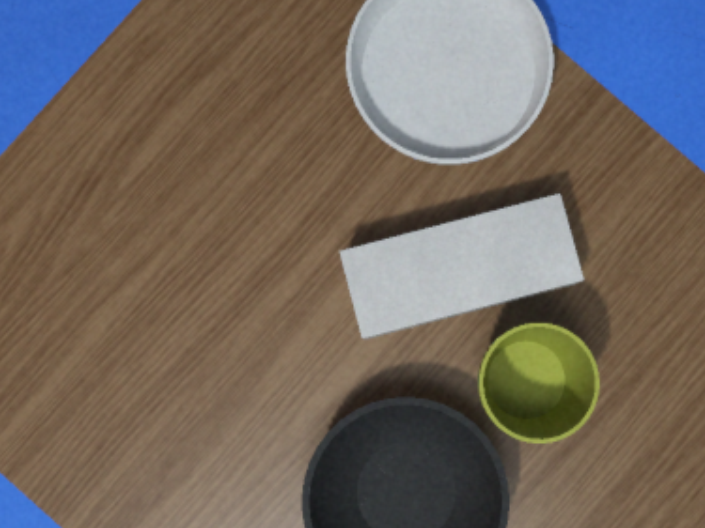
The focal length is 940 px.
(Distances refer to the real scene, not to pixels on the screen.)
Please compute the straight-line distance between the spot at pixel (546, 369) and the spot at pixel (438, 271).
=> Around 6.4 centimeters
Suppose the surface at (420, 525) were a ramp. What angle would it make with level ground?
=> Around 0 deg
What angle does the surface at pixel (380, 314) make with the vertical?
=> Around 90 deg
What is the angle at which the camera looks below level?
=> Around 83 deg
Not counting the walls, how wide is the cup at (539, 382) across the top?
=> Around 4.2 centimeters
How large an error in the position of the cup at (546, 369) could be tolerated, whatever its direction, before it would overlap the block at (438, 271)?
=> Around 1.2 centimeters
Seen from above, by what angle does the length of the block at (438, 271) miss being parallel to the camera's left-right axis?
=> Around 14 deg
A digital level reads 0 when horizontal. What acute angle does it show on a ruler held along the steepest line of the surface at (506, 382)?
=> Around 0 deg
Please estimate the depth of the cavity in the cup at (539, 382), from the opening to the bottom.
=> Around 4.1 centimeters
